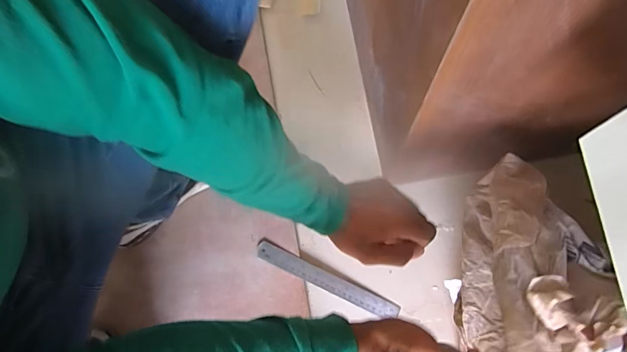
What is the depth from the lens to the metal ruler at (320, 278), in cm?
63.6
